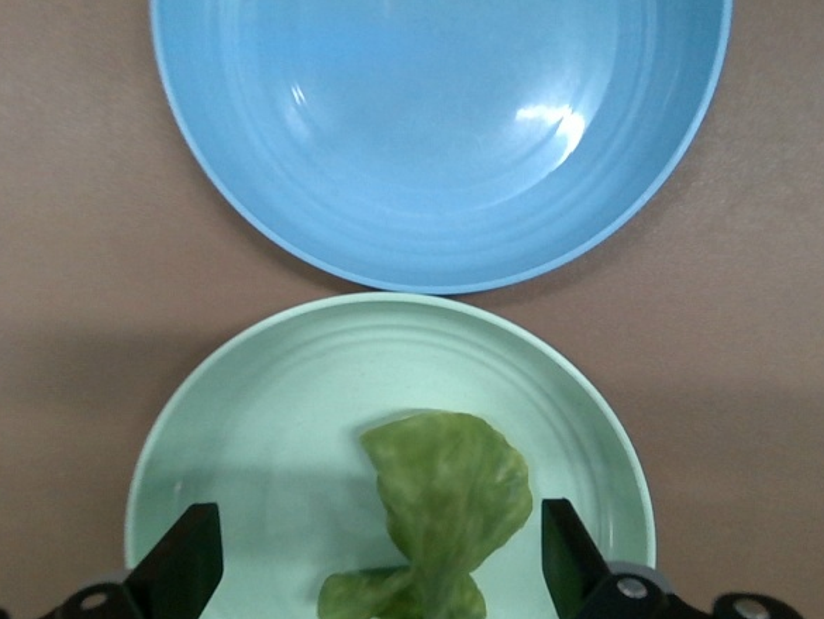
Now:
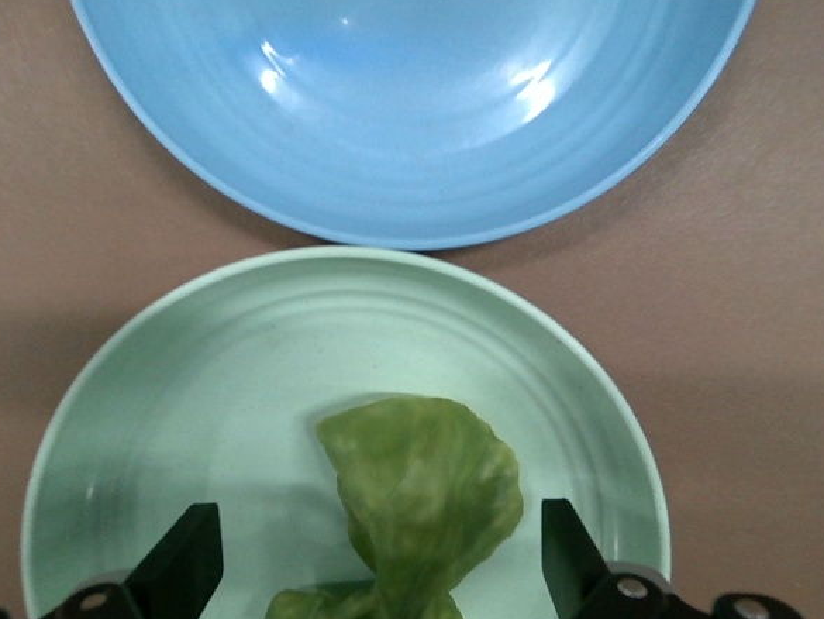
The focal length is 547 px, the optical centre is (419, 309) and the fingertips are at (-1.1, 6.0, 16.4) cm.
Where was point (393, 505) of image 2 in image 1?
[425, 502]
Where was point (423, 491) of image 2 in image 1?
[449, 490]
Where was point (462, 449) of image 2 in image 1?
[481, 455]
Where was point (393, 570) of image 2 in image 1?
[426, 554]
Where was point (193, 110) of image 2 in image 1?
[260, 181]
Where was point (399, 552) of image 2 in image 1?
[430, 539]
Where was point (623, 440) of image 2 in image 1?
[615, 450]
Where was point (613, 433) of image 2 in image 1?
[607, 444]
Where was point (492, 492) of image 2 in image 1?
[506, 491]
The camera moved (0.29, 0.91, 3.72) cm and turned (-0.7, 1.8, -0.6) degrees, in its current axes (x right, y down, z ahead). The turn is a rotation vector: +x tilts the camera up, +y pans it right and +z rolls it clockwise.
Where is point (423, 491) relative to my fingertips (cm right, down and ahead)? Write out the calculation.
Same point in image 1: (449, 490)
Lens distortion: small
Corrected for the turn = (449, 490) rotated by (0.7, -1.8, 0.6) degrees = (430, 483)
Shift in y = 483 - 491 = -8 px, too small to triangulate
Estimated depth ~ 14.9 cm
Right of the camera = (x - centre x) * depth / focal length = (423 - 419) * 14.9 / 547 = 0.1 cm
Down from the camera = (y - centre y) * depth / focal length = (491 - 309) * 14.9 / 547 = 5.0 cm
From the fingertips = (right, down, depth) - fingertips = (0.1, 5.0, 14.9) - (-1.1, 6.0, 16.4) = (1.2, -1.0, -1.5) cm
If I closed now, would that point be between the fingertips? maybe
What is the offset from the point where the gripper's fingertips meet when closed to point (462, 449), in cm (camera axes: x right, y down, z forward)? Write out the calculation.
Same point in image 1: (481, 455)
Lens distortion: small
Corrected for the turn = (481, 455) rotated by (0.7, -1.8, 0.6) degrees = (462, 448)
Shift in y = 448 - 449 = -1 px, too small to triangulate
Estimated depth ~ 15.9 cm
Right of the camera = (x - centre x) * depth / focal length = (462 - 419) * 15.9 / 547 = 1.2 cm
Down from the camera = (y - centre y) * depth / focal length = (449 - 309) * 15.9 / 547 = 4.1 cm
From the fingertips = (right, down, depth) - fingertips = (1.2, 4.1, 15.9) - (-1.1, 6.0, 16.4) = (2.3, -1.9, -0.5) cm
If I closed now, would that point be between the fingertips? no
